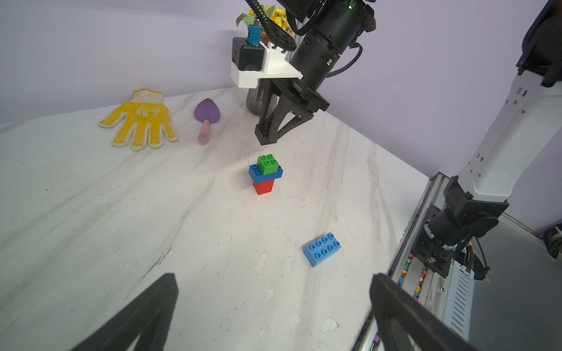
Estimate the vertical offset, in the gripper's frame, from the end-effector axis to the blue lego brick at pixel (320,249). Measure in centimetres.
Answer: You'd move 18.5cm down.
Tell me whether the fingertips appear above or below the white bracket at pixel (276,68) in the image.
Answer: The fingertips appear below the white bracket at pixel (276,68) in the image.
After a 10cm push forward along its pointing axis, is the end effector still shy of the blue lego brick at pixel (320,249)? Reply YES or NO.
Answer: YES
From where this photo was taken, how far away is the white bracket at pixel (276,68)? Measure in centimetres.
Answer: About 25.7cm.
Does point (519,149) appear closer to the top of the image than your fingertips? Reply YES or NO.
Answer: YES.
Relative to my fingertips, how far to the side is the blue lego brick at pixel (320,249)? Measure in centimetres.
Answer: 7.8cm right, roughly.
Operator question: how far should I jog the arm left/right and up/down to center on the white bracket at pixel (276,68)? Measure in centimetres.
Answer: The offset is 0.1cm left and 8.5cm up.
